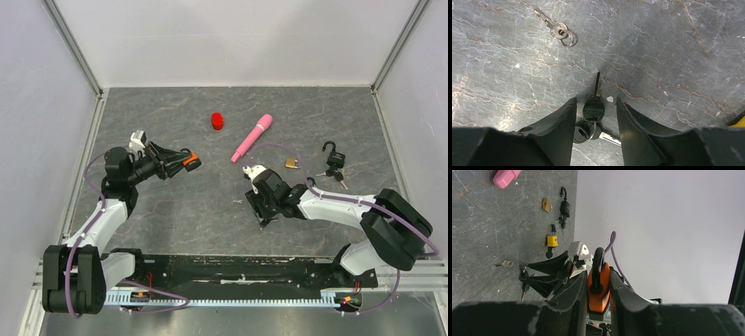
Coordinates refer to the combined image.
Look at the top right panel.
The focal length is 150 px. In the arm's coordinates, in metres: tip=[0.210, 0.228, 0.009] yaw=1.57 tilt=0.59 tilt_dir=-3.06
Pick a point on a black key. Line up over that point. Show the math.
Black key: at (594, 110)
Where the gripper would land: (596, 100)
Offset right in the picture ≈ -0.002 m
Offset up in the picture ≈ -0.010 m
Picture right, in the arm's axes = (cos(yaw), sin(yaw)) = (cos(1.57), sin(1.57)) = (0.001, 1.000)
Picture up, in the arm's axes = (-sin(yaw), cos(yaw)) = (-1.000, 0.001)
Move = offset right × picture right + offset up × picture up = -0.002 × (0.001, 1.000) + (-0.010) × (-1.000, 0.001) = (0.010, -0.002) m
New position = tip + move = (0.210, 0.228) + (0.010, -0.002) = (0.220, 0.226) m
Distance to move = √(0.010² + (-0.002)²) = 0.010 m
Lined up before the move (within 0.02 m)? 0.010 < 0.02, so yes
